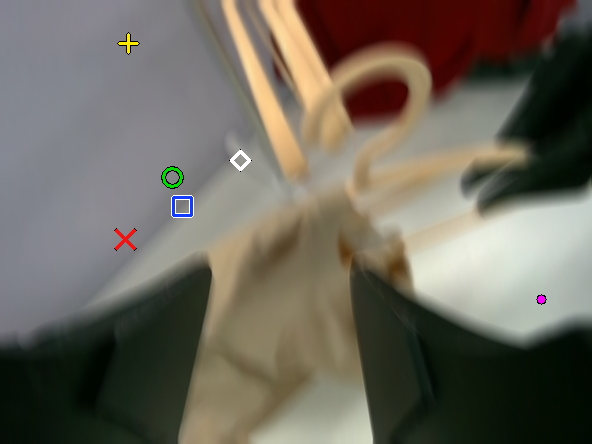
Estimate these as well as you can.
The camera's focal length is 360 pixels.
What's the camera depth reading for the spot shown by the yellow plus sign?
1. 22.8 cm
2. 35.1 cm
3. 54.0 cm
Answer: 3
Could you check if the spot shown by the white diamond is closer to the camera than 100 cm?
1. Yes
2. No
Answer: 1
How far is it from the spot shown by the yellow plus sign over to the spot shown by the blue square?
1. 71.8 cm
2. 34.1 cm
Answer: 2
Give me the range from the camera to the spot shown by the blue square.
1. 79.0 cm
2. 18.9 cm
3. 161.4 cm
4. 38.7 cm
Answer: 1
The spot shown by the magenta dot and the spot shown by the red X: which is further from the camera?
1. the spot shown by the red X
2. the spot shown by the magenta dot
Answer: 1
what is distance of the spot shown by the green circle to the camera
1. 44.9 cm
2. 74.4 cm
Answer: 2
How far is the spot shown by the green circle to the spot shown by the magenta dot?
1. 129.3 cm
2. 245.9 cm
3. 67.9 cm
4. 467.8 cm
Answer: 3
